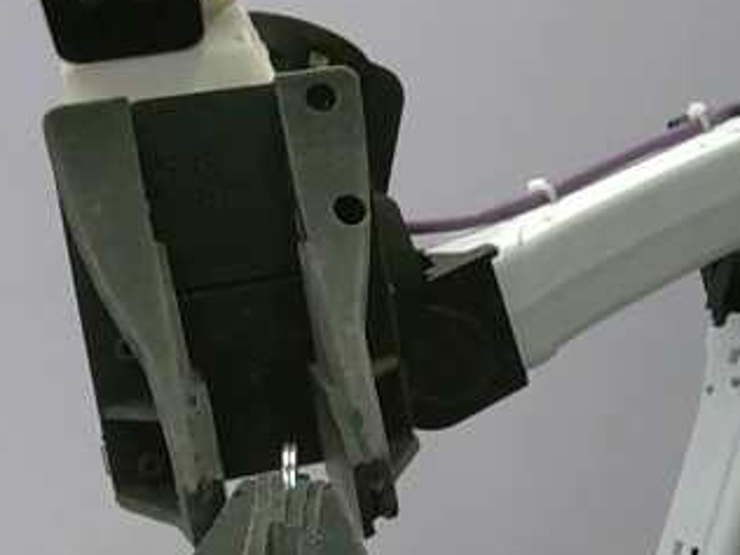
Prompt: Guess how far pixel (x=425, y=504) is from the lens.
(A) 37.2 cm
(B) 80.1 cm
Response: (B)

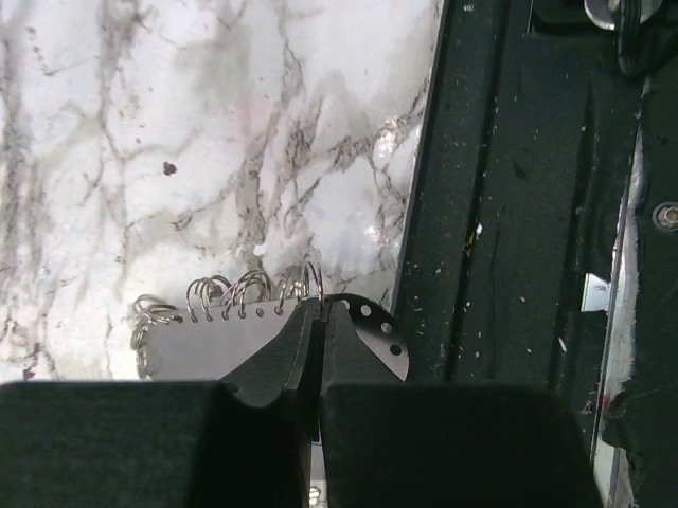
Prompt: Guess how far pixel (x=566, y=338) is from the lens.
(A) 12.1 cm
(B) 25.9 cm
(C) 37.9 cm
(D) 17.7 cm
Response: (D)

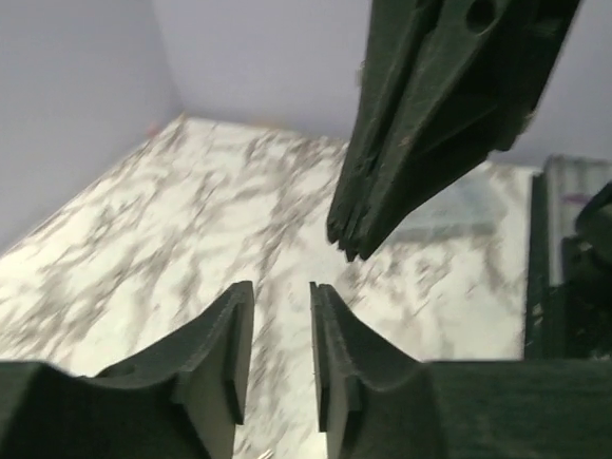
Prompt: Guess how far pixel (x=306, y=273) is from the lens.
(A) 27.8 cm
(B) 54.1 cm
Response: (B)

